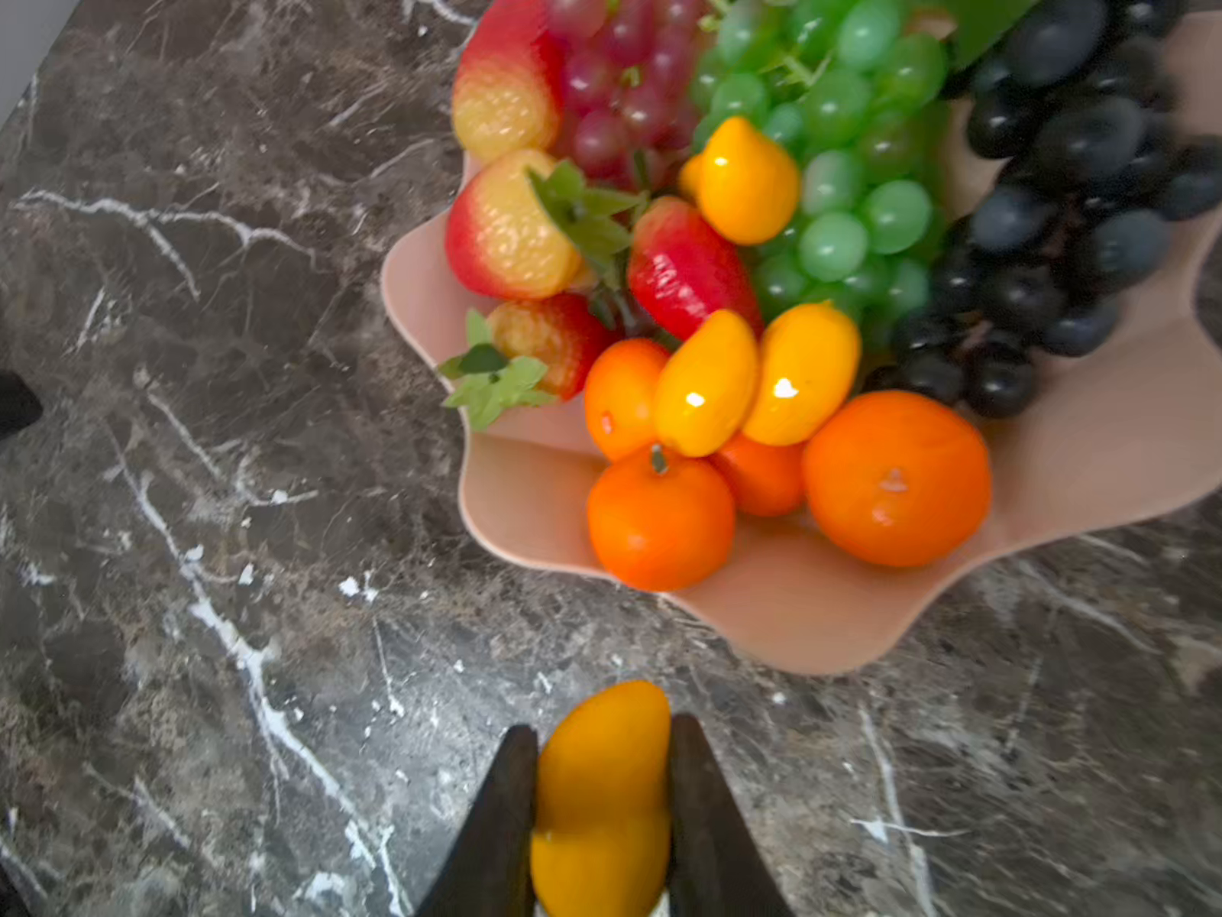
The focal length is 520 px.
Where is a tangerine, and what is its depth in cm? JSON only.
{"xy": [896, 463], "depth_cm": 12.6}
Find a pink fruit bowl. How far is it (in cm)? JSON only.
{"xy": [1135, 434], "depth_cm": 12.4}
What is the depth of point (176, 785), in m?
0.25
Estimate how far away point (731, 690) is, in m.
0.19
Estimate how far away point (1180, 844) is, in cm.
15.1
